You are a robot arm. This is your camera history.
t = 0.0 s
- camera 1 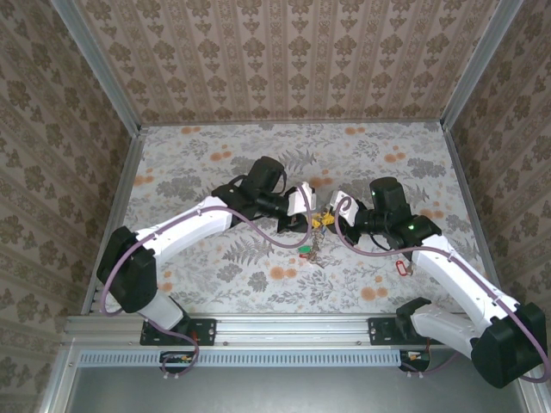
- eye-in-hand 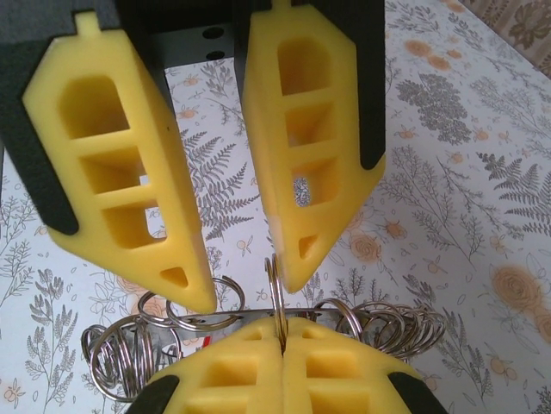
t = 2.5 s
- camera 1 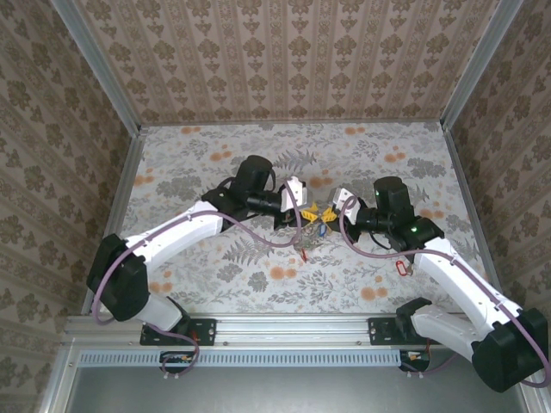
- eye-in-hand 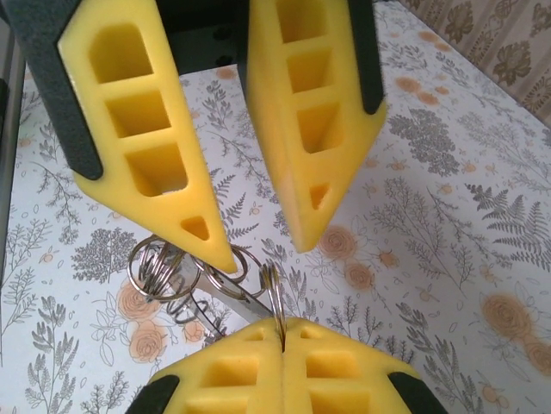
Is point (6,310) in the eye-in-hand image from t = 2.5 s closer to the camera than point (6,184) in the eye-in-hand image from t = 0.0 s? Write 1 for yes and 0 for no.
1
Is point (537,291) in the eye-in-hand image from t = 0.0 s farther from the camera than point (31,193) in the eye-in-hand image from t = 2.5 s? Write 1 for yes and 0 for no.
0
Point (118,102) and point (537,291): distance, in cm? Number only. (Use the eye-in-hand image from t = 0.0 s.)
37.4
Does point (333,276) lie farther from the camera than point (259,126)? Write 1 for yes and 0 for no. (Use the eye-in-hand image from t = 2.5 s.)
1
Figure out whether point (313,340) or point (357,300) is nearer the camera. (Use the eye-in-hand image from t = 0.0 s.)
point (313,340)
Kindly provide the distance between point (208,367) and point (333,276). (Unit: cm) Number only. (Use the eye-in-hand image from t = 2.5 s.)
27.0
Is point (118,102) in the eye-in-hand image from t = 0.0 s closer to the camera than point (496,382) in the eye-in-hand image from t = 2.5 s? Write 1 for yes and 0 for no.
1
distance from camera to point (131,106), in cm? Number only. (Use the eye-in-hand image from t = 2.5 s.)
6.9
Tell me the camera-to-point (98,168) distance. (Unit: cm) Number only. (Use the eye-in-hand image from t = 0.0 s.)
7.0
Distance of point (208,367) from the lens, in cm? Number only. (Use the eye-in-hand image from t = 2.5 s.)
6.8
